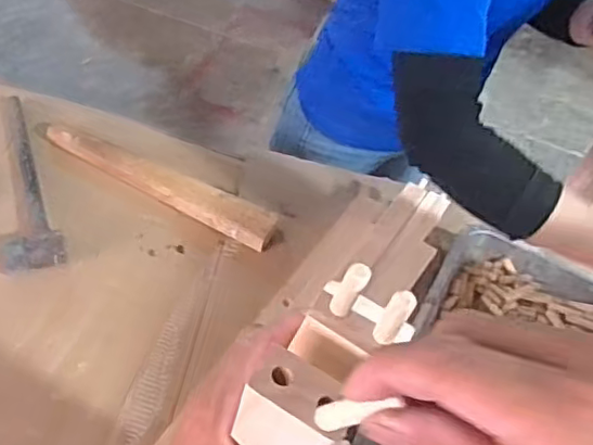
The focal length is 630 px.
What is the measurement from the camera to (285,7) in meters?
2.39

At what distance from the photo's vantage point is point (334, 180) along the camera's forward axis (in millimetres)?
977

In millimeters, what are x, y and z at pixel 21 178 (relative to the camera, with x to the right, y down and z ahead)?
(-393, -63, 836)

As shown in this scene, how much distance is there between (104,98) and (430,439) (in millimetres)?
1943

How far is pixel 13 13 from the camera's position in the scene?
7.054 ft

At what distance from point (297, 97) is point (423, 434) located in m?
0.83

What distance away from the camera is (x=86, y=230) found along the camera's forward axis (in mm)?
803

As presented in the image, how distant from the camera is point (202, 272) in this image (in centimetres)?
80.6

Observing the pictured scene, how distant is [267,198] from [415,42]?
308 millimetres

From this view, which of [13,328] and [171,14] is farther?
[171,14]

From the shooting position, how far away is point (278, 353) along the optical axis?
30.3cm

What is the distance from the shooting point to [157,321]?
2.463 ft

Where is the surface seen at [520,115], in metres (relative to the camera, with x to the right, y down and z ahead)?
(0.741, -0.369, 2.370)

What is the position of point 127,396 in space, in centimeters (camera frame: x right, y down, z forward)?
(-19.5, 19.9, 69.4)

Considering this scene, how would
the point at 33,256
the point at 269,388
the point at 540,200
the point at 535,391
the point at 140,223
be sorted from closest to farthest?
1. the point at 535,391
2. the point at 269,388
3. the point at 540,200
4. the point at 33,256
5. the point at 140,223

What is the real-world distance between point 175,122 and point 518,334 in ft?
6.10

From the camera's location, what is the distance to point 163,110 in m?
2.02

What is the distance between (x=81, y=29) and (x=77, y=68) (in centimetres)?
19.7

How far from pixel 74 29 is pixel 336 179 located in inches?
61.94

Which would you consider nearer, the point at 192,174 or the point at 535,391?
the point at 535,391

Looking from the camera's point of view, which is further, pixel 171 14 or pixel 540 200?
pixel 171 14

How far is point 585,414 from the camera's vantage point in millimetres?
198

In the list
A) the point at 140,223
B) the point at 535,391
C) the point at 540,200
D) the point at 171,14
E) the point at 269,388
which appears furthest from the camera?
the point at 171,14
